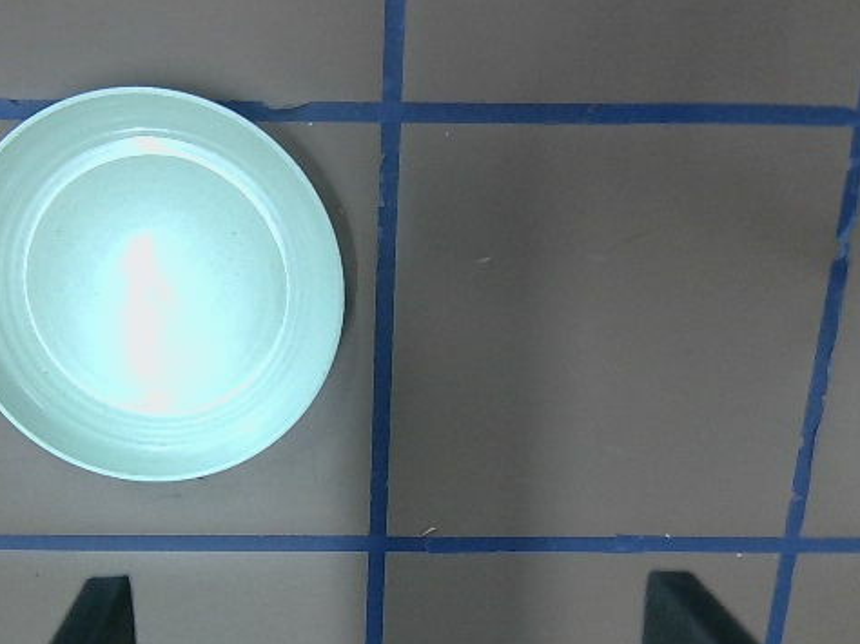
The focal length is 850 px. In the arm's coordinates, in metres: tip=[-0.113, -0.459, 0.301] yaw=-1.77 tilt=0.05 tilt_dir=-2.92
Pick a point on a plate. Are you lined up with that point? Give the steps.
Plate: at (149, 280)
Where the gripper would land: (349, 316)
Offset right in the picture ~ -0.103 m
Offset up in the picture ~ 0.022 m
Picture right, in the arm's axes = (cos(yaw), sin(yaw)) = (cos(-1.77), sin(-1.77)) = (-0.198, -0.980)
Picture up, in the arm's axes = (-sin(yaw), cos(yaw)) = (0.980, -0.198)
Move = offset right * picture right + offset up * picture up = -0.103 * (-0.198, -0.980) + 0.022 * (0.980, -0.198) = (0.042, 0.097) m
New position = tip + move = (-0.113, -0.459) + (0.042, 0.097) = (-0.071, -0.362) m
Length of the move = sqrt(0.042**2 + 0.097**2) = 0.106 m
Lined up (within 0.02 m)? 0.106 >= 0.02, so no
